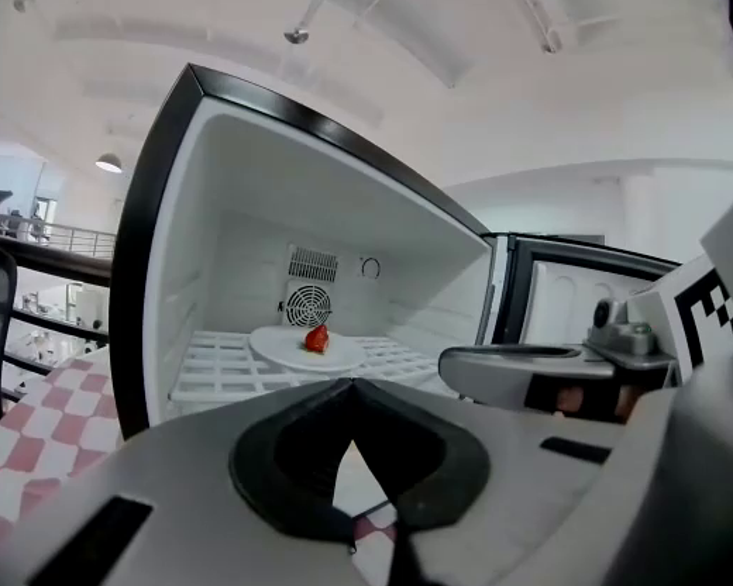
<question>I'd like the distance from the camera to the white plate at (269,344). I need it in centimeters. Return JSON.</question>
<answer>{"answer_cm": 25.1}</answer>
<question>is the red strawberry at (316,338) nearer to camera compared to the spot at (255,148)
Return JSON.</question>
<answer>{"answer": false}</answer>
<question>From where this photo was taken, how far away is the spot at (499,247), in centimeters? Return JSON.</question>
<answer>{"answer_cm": 28.5}</answer>
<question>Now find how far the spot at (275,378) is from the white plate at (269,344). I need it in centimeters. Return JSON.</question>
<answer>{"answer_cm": 7.6}</answer>
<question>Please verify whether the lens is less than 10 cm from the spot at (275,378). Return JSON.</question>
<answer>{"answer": false}</answer>
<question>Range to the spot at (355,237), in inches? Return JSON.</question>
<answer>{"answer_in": 13.2}</answer>
